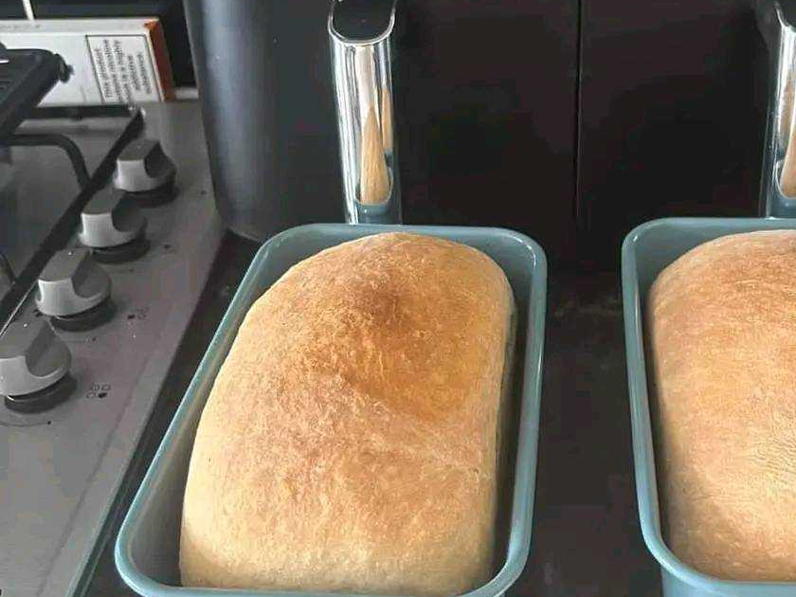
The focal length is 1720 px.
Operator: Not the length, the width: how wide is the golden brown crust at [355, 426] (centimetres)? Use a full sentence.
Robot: Edge to edge, the golden brown crust at [355, 426] spans 11.7 cm.
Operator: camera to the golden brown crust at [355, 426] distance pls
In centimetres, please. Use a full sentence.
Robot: The depth of the golden brown crust at [355, 426] is 65.1 cm.
